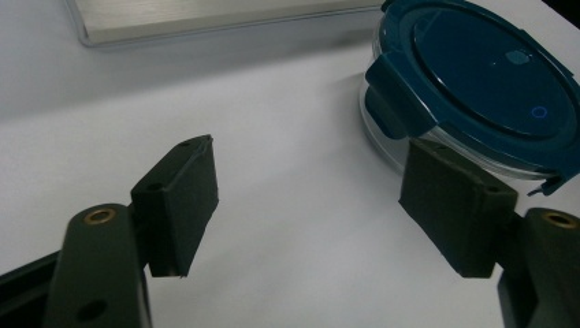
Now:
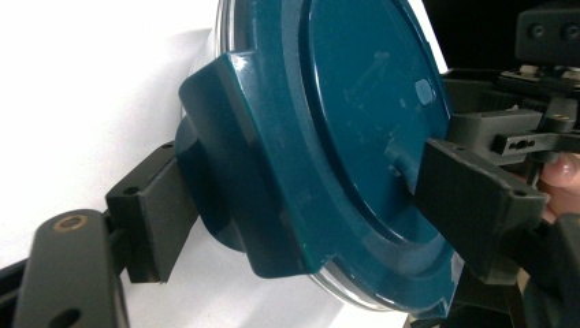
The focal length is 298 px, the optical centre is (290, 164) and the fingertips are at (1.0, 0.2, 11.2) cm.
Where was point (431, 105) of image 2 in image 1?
[529, 64]
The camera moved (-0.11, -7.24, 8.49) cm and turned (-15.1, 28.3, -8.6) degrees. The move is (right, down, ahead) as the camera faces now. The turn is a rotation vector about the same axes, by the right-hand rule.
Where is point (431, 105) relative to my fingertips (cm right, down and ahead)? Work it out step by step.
Match in image 1: (529, 64)
Lens distortion: small
Corrected for the turn = (529, 64) rotated by (15.1, -28.3, 8.6) degrees = (372, 25)
Disparity in y = 25 − 105 = -80 px
Pixels from centre = 25 − 164 = -139 px
Depth = (focal length × move down − pixels from centre × move ahead) / disparity = (298 × (-7.24) − (-139) × 8.49) / (-80) = (-2157.52 − (-1180.11)) / (-80) = -977.41 / (-80) = 12.2 cm
Right of the camera = (x − centre x) × depth / focal length = (431 − 290) × 12.2 / 298 = 5.8 cm
Down from the camera = (y − centre y) × depth / focal length = (105 − 164) × 12.2 / 298 = -2.4 cm
Offset = (right, down, depth) − fingertips = (5.8, -2.4, 12.2) − (1.0, 0.2, 11.2) = (4.8, -2.6, 1.0) cm
Between the fingers? no
